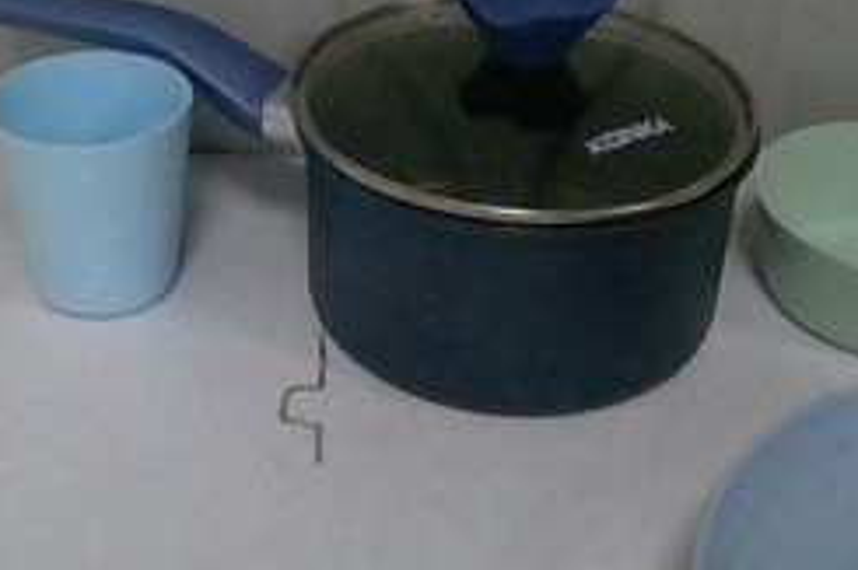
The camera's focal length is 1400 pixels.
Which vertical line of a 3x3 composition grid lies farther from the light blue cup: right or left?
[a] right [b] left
[a]
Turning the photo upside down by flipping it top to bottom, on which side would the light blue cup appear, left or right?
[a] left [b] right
[a]
